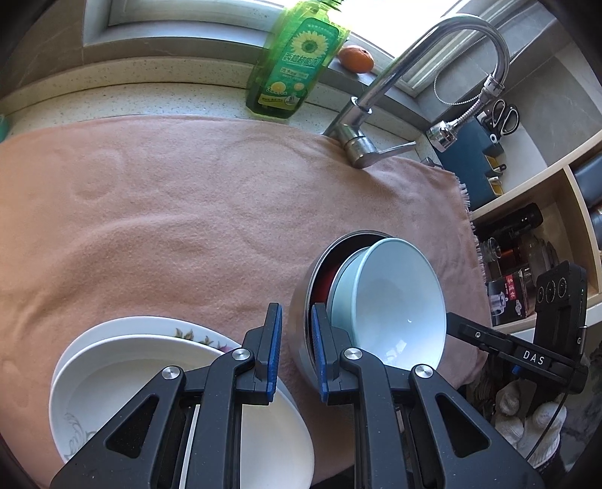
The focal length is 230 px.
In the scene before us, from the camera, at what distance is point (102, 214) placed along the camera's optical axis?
14.7 cm

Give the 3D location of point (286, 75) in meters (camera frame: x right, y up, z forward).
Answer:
(-0.015, 0.238, 0.251)

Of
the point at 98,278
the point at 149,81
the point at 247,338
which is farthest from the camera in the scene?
the point at 149,81

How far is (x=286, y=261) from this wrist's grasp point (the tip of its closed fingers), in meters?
0.086

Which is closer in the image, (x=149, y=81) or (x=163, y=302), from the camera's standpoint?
(x=163, y=302)

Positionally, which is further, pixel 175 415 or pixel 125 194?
pixel 125 194

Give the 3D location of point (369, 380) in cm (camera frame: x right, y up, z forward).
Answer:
(2.4, -4.2, 6.4)

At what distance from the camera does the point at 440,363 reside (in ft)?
0.892

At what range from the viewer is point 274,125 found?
271 mm

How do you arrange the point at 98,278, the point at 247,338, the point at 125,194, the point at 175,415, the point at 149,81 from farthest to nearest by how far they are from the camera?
the point at 149,81, the point at 125,194, the point at 98,278, the point at 247,338, the point at 175,415

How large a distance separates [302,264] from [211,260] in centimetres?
8.4

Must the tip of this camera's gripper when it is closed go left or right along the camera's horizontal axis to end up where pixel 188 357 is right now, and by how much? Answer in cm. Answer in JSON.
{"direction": "left", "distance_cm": 6.0}

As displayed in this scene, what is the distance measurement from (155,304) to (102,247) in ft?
0.218

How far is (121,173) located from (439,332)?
0.315m

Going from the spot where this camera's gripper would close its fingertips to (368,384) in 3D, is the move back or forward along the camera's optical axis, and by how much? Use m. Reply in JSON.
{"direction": "back", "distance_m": 0.068}

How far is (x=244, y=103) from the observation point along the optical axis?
317mm

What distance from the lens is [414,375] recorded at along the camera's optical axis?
6.3cm

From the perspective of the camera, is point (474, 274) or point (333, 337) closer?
point (333, 337)

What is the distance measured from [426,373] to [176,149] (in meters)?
0.264

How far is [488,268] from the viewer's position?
47.7 centimetres

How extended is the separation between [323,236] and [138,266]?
179mm

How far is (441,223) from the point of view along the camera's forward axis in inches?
14.93

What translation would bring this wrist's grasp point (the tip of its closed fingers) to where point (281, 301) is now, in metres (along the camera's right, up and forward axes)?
(-0.013, -0.010, 0.066)

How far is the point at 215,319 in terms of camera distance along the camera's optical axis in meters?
0.168

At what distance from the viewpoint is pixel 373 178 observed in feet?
1.022

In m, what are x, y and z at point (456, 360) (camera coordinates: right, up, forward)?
(0.273, -0.189, 0.294)

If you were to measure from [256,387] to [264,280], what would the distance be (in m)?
0.132
